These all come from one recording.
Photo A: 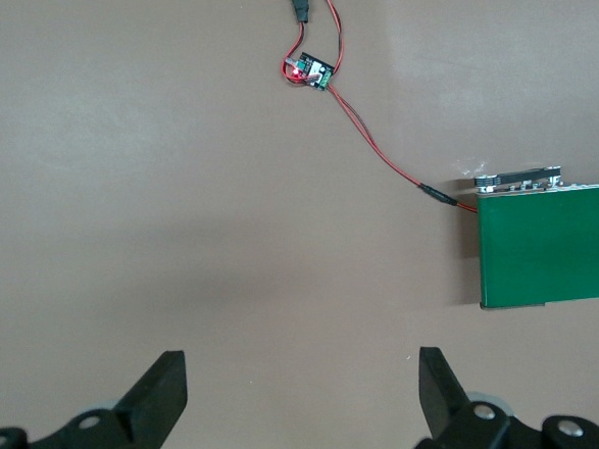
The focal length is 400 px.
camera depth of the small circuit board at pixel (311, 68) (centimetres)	53.2
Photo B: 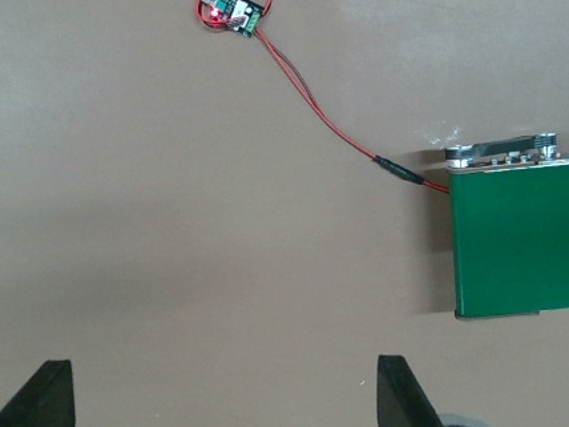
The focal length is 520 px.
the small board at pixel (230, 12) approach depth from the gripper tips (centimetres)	39.6
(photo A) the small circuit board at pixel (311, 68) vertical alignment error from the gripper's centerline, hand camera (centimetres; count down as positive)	-21.7
